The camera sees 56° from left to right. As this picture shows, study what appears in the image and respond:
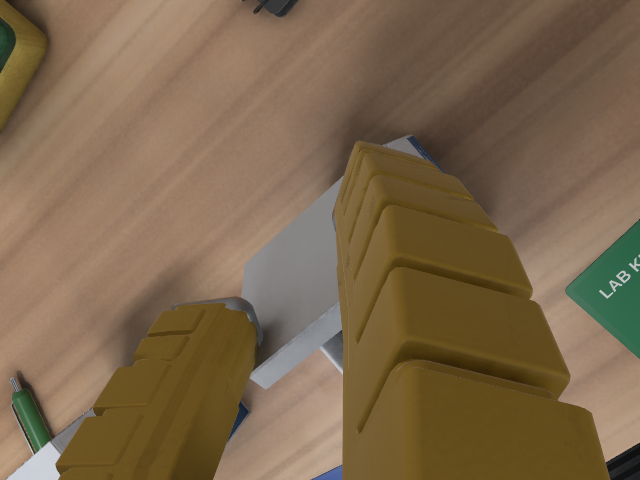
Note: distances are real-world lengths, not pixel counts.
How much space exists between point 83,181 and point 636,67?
0.271 m

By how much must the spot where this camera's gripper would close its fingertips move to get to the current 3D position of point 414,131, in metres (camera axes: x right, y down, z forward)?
(0.040, -0.066, 0.140)

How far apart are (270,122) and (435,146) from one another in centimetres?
8.0

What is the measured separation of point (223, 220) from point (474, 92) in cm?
13.7

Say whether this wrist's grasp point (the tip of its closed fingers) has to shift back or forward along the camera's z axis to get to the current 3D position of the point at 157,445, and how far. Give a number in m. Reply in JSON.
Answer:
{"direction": "back", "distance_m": 0.034}

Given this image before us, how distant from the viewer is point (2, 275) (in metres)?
0.347

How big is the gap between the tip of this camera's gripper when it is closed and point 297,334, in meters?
0.011

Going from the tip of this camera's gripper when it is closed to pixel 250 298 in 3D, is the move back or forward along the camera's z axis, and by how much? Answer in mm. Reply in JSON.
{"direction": "forward", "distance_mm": 28}

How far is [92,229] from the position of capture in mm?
328

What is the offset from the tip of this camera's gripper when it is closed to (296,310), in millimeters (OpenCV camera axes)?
(-9, 0, 2)

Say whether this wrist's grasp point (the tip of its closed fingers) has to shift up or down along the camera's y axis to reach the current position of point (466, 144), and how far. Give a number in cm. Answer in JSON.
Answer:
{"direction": "up", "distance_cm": 6.0}

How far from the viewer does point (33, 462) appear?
8.82 inches

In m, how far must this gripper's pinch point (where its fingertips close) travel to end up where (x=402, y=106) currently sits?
0.163

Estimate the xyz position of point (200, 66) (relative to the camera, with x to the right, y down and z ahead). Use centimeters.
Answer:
(-5.8, -8.5, 29.7)

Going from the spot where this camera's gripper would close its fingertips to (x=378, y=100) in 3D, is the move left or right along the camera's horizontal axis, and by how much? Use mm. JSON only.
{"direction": "right", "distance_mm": 23}

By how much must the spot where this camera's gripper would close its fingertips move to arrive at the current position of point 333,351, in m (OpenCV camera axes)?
(0.001, 0.019, 0.054)

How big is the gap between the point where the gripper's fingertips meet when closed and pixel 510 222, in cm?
16.4

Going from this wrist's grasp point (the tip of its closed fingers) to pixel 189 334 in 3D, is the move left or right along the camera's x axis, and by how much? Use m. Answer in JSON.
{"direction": "left", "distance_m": 0.032}

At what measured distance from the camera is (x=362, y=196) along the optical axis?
0.094 meters

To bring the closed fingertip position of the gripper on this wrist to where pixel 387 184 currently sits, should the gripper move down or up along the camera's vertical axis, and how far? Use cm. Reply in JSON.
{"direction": "up", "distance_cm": 2.4}
